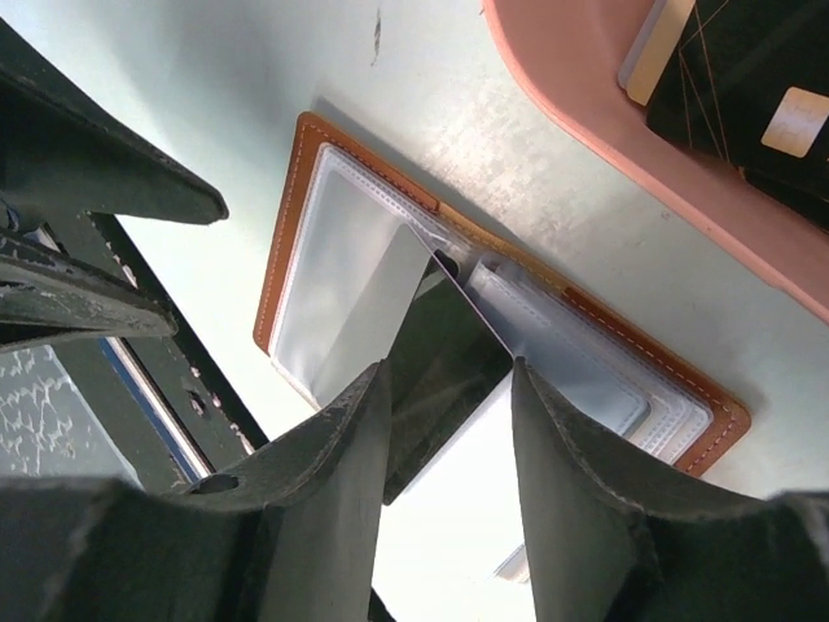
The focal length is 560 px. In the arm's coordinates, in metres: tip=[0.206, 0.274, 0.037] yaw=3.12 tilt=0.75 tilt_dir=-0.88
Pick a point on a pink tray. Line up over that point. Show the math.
Pink tray: at (564, 39)
Where the gripper would land: (470, 360)
Offset right in the image ≈ 0.026 m
Offset up in the image ≈ 0.080 m
Image right, in the arm's axes = (cos(yaw), sin(yaw)) = (cos(3.12), sin(3.12)) = (-1.000, 0.022)
Image up, in the arm's axes = (-sin(yaw), cos(yaw)) = (-0.022, -1.000)
Move = offset right · image right + offset up · image up = 0.026 · (-1.000, 0.022) + 0.080 · (-0.022, -1.000) = (-0.028, -0.079) m
Target = tip + move = (0.206, 0.274) + (-0.028, -0.079) = (0.178, 0.195) m
Distance to move = √((-0.028)² + (-0.079)²) = 0.084 m
Lined up before moving (within 0.02 m)? 0.084 ≥ 0.02, so no
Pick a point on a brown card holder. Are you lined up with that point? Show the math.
Brown card holder: at (316, 132)
Where the gripper would land: (470, 360)
Offset right in the image ≈ -0.065 m
Offset up in the image ≈ 0.060 m
Image right, in the arm's axes = (cos(yaw), sin(yaw)) = (cos(3.12), sin(3.12)) = (-1.000, 0.022)
Image up, in the arm's axes = (-sin(yaw), cos(yaw)) = (-0.022, -1.000)
Move = offset right · image right + offset up · image up = -0.065 · (-1.000, 0.022) + 0.060 · (-0.022, -1.000) = (0.064, -0.061) m
Target = tip + move = (0.206, 0.274) + (0.064, -0.061) = (0.270, 0.213) m
Distance to move = √(0.064² + (-0.061)²) = 0.088 m
Lined up (within 0.02 m)? 0.088 ≥ 0.02, so no
